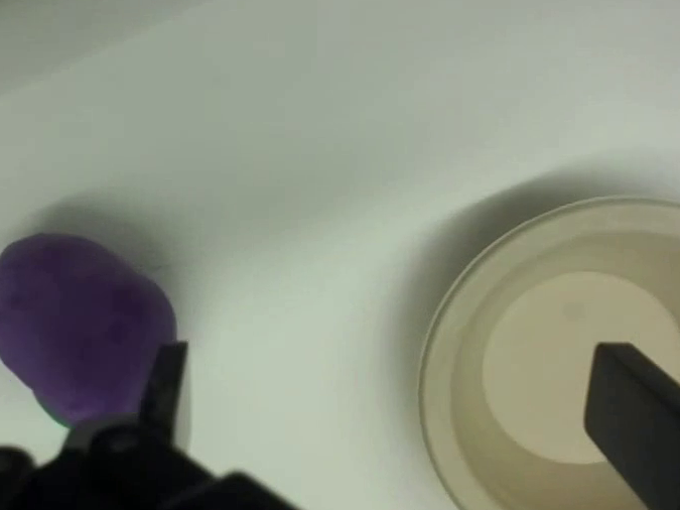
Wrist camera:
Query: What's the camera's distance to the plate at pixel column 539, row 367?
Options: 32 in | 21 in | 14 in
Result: 14 in
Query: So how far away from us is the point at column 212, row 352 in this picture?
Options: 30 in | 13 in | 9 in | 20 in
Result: 13 in
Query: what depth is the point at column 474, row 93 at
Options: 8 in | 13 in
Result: 13 in
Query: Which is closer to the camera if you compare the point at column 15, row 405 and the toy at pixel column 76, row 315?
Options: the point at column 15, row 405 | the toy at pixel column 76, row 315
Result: the toy at pixel column 76, row 315
